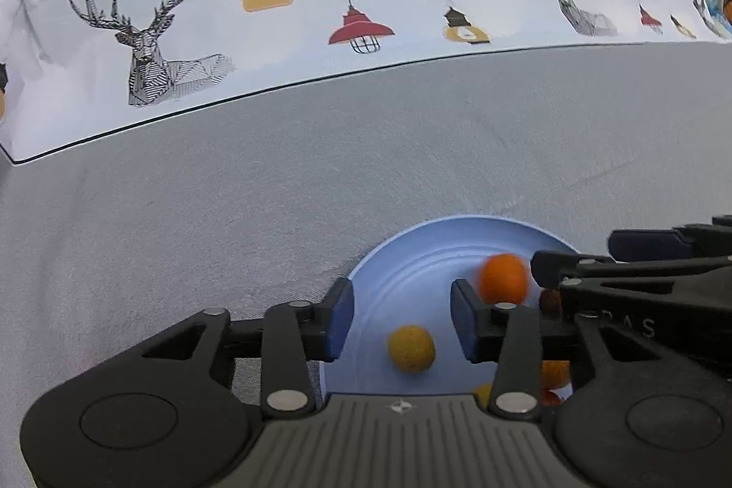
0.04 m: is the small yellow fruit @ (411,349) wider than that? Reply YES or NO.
NO

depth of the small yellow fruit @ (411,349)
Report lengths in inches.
8 in or so.

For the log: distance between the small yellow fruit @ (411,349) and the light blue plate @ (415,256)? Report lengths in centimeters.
~6 cm

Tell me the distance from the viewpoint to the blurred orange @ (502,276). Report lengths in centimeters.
That's 23 cm.

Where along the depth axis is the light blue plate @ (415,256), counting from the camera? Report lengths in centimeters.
That's 25 cm.

